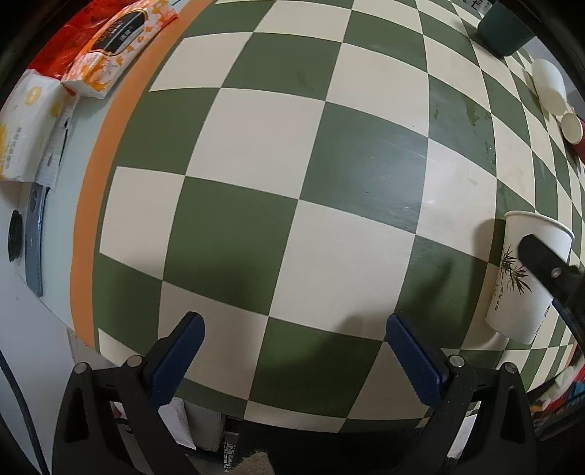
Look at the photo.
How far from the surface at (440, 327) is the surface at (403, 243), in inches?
I'd say 2.9 in.

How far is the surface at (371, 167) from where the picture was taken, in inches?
5.1 in or so.

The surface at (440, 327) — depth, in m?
0.133 m from the camera.

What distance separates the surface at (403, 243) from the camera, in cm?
The camera is 13.1 cm from the surface at (403, 243).

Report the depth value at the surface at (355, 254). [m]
The depth is 0.132 m.

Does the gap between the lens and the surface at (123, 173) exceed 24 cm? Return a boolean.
False

